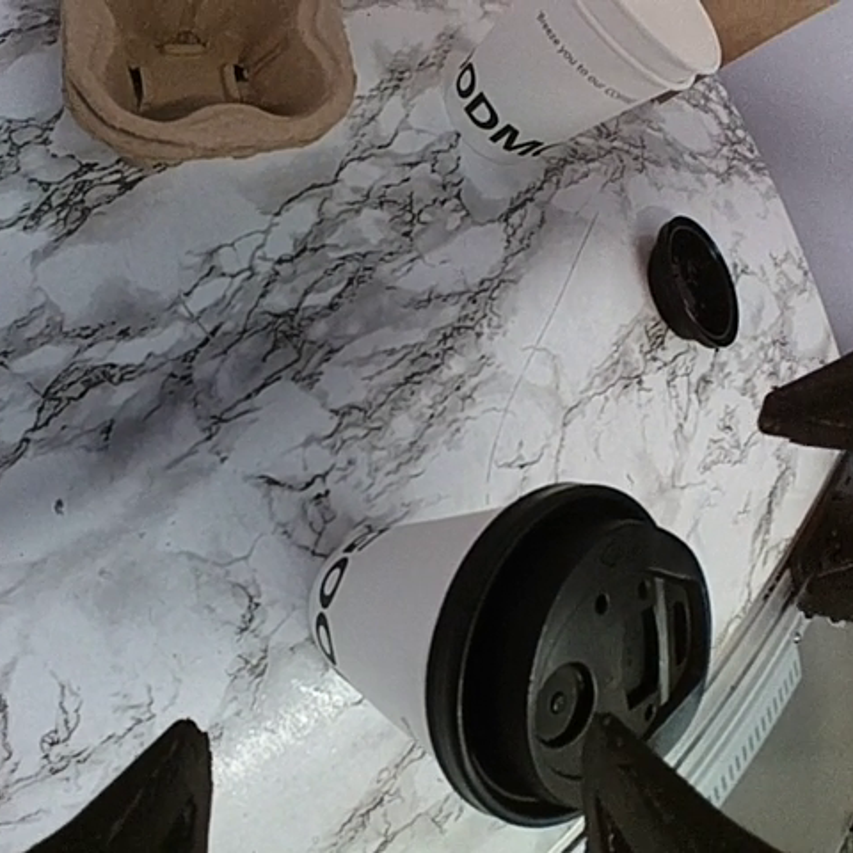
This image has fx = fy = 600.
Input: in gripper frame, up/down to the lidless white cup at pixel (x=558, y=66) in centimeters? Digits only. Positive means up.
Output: +14.1
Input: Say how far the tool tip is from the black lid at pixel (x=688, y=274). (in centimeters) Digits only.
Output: 37.7
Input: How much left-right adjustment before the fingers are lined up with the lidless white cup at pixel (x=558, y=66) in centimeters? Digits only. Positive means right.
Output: +7.1
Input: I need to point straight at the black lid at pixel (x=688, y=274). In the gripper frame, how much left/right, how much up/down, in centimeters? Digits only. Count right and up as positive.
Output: [+20.2, +3.6]
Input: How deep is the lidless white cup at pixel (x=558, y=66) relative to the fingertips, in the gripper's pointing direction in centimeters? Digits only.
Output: 20.1
